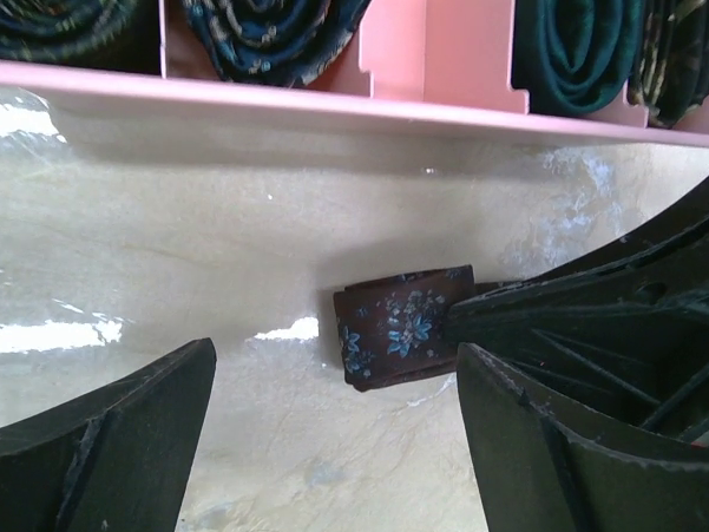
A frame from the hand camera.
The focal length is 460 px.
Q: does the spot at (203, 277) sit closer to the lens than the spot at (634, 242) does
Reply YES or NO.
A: NO
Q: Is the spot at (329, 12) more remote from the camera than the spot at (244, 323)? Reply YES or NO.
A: NO
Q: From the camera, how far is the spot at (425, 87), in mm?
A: 228 millimetres
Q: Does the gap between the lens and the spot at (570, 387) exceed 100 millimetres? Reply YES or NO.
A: YES
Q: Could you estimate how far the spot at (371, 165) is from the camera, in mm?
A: 227 millimetres
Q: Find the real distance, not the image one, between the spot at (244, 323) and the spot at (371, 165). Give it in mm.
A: 98 millimetres
